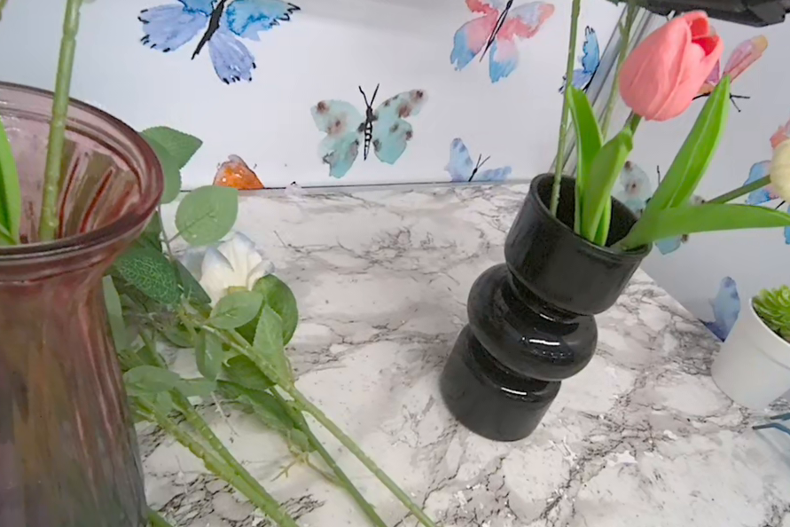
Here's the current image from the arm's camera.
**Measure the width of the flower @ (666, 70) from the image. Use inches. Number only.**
1.2

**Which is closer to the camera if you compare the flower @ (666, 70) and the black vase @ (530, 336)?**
flower

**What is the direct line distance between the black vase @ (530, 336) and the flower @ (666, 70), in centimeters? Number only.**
20.5

